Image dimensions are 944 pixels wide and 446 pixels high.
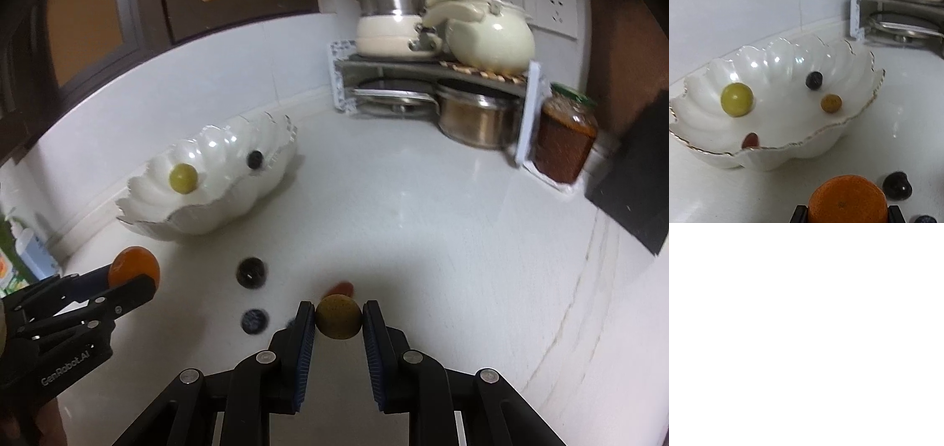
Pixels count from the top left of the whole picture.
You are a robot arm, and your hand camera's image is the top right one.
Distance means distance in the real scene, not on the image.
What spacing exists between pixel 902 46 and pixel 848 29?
15.3cm

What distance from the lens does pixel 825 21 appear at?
0.55 m

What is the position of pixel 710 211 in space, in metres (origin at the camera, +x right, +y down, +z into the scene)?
(-0.107, 0.101, 0.212)

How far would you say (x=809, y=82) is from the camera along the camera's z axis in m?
0.35

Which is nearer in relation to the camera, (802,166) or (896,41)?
(802,166)

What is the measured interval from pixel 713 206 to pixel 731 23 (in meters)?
0.32

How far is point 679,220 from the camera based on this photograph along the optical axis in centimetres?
20.6

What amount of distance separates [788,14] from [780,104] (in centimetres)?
24.0

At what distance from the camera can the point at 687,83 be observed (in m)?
0.31

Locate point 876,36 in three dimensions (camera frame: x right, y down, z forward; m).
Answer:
(0.184, -0.216, 0.593)

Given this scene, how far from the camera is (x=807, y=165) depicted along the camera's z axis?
0.816ft

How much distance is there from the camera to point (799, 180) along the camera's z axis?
0.23 meters

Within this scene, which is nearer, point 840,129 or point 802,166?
point 840,129

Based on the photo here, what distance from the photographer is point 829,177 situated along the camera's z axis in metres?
0.23

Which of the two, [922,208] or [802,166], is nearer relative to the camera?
[922,208]

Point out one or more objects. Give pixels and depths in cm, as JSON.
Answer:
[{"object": "brown fruit", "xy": [831, 104], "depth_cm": 29.6}, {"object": "blueberry", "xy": [814, 79], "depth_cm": 34.9}, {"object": "green grape", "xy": [736, 99], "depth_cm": 30.6}, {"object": "round orange mandarin", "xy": [848, 215], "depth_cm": 9.5}, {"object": "scalloped white gold-rimmed bowl", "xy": [790, 155], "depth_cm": 20.3}, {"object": "dark plum", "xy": [896, 186], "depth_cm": 18.8}]

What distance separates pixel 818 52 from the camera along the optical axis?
381 millimetres

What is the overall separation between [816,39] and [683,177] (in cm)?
29.9
